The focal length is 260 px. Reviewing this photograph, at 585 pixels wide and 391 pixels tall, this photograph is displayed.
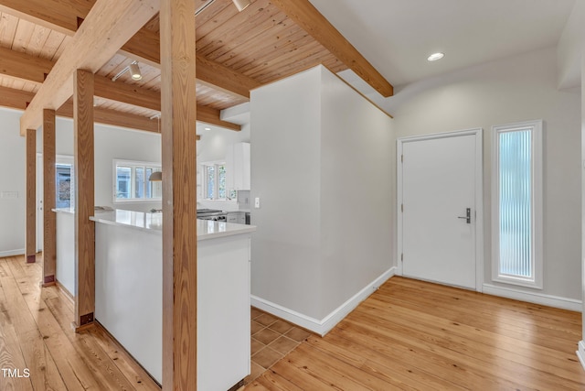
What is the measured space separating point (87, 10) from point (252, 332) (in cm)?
326

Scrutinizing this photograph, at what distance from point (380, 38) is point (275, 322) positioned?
3.13 m

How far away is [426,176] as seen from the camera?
370 cm

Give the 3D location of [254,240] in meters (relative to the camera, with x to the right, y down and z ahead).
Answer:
(-0.42, 0.50, 2.88)

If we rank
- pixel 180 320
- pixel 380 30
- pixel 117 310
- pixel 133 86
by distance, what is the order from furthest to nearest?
pixel 133 86, pixel 380 30, pixel 117 310, pixel 180 320

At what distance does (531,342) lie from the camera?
218 cm

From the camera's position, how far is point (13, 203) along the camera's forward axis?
5023 millimetres

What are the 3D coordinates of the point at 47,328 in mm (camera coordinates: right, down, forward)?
(-2288, 1236, 2414)

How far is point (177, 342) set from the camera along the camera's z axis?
130 cm

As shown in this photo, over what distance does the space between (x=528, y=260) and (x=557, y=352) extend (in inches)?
49.9

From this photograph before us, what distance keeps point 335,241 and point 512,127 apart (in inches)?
102

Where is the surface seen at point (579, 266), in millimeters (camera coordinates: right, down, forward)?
(3084, 755, 2777)

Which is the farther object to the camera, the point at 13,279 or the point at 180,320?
the point at 13,279

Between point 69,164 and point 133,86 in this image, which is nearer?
point 133,86

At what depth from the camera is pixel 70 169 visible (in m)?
5.77

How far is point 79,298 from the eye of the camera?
7.84 feet

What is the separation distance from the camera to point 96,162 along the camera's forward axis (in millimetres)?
5914

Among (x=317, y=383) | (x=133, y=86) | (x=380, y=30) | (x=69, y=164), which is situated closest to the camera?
(x=317, y=383)

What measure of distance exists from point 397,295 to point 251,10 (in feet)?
11.2

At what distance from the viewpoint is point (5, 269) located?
4.16 m

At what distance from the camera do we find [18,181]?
5.06m

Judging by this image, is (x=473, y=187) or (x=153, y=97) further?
(x=153, y=97)

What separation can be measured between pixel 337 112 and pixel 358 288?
1.97 m
